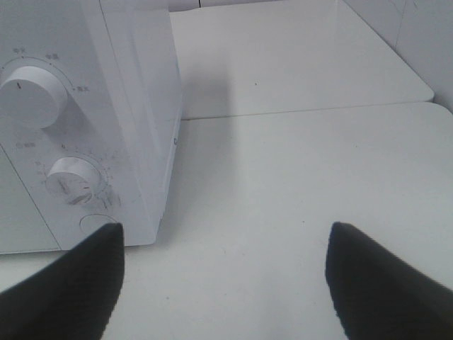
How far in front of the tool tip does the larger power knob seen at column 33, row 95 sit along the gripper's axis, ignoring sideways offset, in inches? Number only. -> 4.9
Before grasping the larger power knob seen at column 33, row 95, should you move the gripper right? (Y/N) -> N
